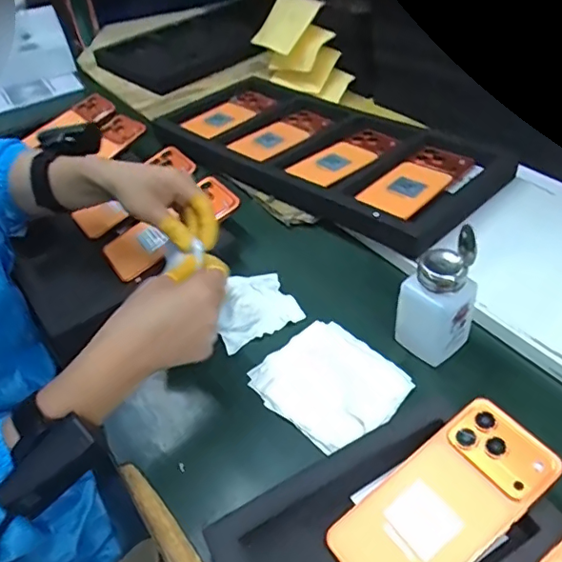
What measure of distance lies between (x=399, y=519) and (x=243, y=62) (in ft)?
2.974

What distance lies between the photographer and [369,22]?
32.29 inches

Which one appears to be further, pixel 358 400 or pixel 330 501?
pixel 358 400

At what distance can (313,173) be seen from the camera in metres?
0.676

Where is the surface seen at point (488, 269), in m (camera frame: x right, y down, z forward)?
(0.210, -0.012, 0.538)

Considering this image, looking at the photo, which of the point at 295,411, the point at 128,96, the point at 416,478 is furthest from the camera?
the point at 128,96

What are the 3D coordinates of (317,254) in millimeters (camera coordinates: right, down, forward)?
(41, -30, 599)

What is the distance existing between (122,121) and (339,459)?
61.6 cm

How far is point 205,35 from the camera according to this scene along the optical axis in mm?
1075

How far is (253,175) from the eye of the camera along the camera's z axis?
2.368ft

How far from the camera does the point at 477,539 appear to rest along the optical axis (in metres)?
0.354

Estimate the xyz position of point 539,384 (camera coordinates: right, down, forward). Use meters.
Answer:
(0.223, 0.089, 0.457)

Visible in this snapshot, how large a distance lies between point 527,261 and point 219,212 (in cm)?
34.0

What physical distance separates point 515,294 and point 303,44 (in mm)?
592

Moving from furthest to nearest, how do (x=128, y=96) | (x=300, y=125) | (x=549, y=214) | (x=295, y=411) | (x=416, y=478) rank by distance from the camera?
1. (x=128, y=96)
2. (x=300, y=125)
3. (x=549, y=214)
4. (x=295, y=411)
5. (x=416, y=478)

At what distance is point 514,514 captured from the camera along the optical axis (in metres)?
0.359

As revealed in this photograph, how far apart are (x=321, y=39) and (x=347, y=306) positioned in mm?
545

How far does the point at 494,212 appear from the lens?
2.030ft

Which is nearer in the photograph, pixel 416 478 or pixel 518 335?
pixel 416 478

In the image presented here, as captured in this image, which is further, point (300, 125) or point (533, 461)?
point (300, 125)

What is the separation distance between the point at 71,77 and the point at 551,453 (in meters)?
1.124

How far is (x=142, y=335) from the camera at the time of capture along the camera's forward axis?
39.7 centimetres

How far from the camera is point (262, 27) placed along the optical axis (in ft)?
3.244
